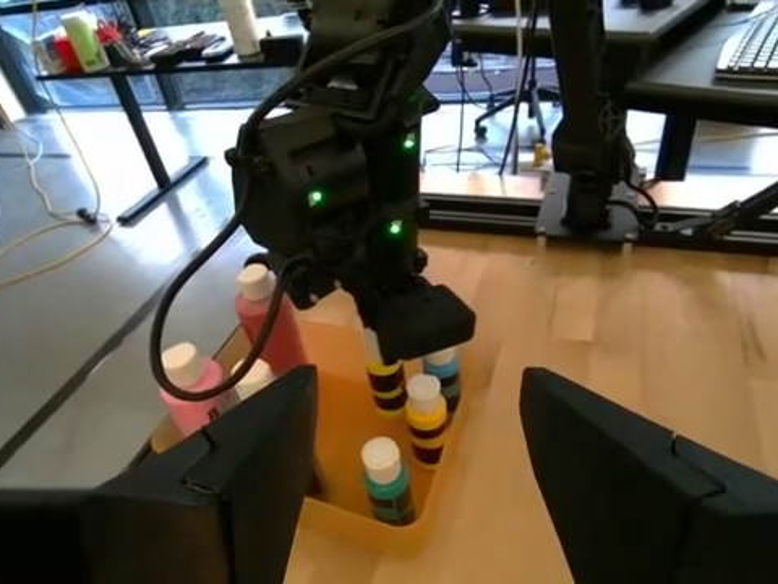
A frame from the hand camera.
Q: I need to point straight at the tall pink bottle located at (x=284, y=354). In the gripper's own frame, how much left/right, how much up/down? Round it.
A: Left 9 centimeters, then down 17 centimeters
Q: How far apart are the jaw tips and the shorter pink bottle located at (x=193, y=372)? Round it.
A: 32 centimeters
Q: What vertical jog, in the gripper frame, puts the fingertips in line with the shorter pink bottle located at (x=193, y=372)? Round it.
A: Down 13 centimeters
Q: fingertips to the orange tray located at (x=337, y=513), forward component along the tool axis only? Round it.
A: 23 centimeters
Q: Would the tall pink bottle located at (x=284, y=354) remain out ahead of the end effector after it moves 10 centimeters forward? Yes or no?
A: Yes
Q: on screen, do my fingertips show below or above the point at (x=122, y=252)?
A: Below
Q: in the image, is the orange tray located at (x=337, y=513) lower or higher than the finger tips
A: Lower
